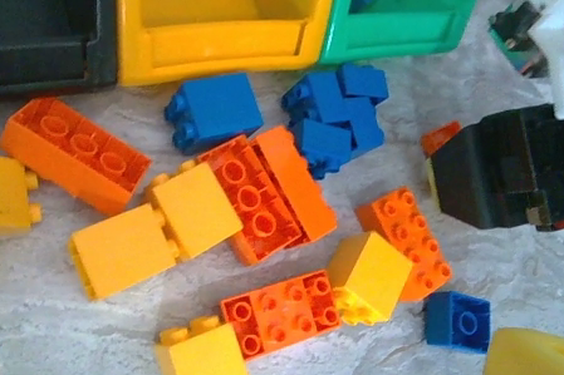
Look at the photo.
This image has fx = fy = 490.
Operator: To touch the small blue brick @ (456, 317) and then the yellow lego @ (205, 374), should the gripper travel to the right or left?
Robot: left
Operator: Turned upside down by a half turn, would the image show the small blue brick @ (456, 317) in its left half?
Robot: yes
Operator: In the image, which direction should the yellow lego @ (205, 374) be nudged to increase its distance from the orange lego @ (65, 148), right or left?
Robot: right
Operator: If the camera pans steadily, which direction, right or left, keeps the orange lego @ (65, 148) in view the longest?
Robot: left
